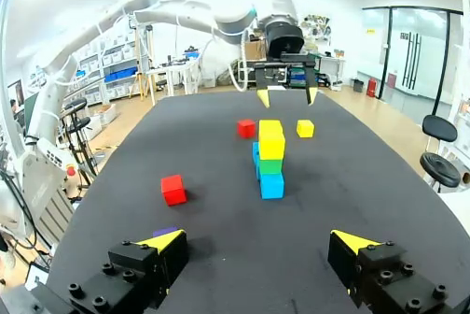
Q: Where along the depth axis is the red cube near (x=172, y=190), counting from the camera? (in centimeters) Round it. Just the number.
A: 25
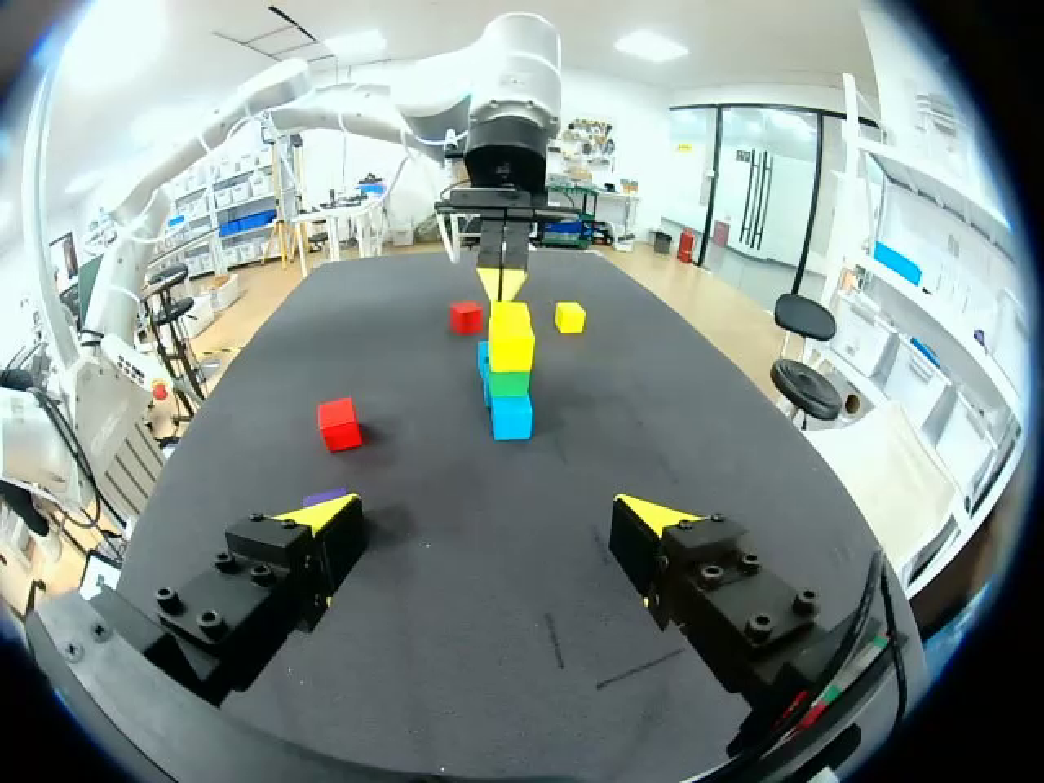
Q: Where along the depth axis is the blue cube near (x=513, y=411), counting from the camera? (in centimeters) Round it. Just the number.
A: 27
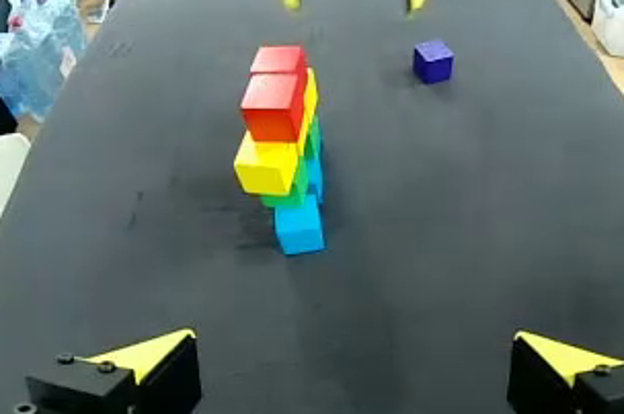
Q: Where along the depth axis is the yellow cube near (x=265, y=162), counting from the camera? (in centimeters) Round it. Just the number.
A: 26
